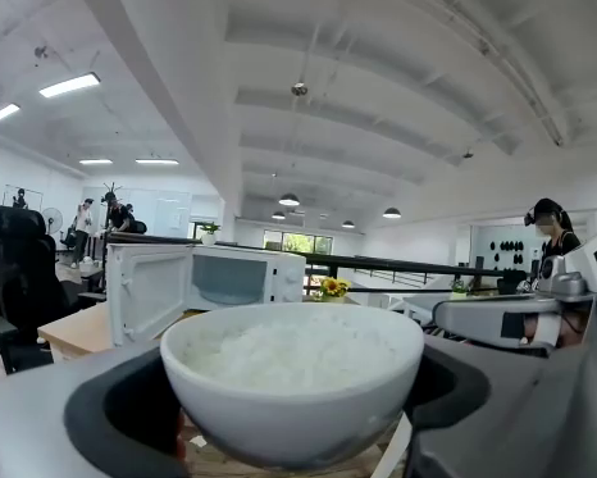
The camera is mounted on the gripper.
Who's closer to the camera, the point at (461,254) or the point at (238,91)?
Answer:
The point at (238,91)
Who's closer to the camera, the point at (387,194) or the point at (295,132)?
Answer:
The point at (295,132)
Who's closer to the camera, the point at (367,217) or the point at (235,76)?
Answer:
The point at (235,76)
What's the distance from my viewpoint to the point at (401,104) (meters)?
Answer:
About 2.80 m
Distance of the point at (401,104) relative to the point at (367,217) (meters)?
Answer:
About 3.77 m
